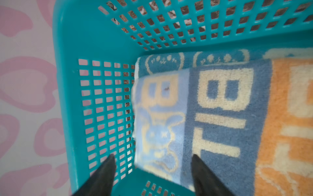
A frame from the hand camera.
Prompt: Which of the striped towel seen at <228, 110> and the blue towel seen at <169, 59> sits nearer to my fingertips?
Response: the striped towel

